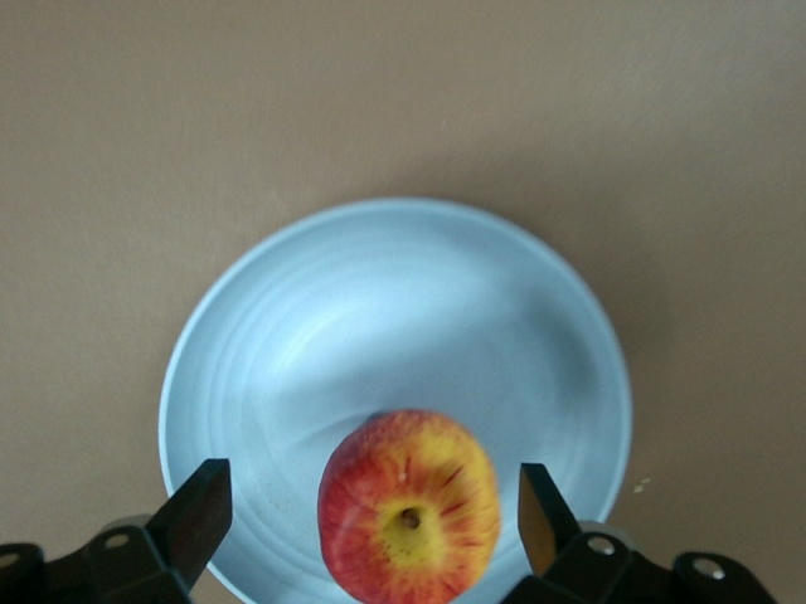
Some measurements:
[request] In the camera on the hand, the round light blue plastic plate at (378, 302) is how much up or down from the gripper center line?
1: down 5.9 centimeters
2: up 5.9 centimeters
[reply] 2
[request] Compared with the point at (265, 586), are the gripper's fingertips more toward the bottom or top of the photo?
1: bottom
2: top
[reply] 2
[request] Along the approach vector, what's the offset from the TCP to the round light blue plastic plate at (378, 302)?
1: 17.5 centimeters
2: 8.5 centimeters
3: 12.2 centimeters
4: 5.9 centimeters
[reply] 4
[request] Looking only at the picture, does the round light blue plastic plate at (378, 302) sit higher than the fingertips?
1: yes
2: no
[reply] 1
